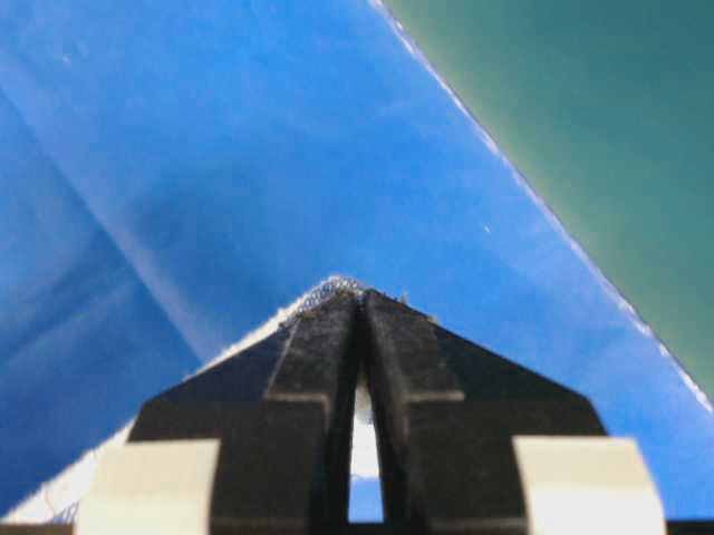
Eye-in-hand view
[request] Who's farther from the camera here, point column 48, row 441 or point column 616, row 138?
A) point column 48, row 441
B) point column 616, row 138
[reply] B
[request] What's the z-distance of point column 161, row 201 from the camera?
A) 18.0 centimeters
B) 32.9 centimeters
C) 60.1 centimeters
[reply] B
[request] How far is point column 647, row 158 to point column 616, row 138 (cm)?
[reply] 1.7 centimeters
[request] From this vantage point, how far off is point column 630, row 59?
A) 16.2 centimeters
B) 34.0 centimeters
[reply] B
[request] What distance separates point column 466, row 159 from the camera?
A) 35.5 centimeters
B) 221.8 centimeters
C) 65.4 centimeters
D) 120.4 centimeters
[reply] A
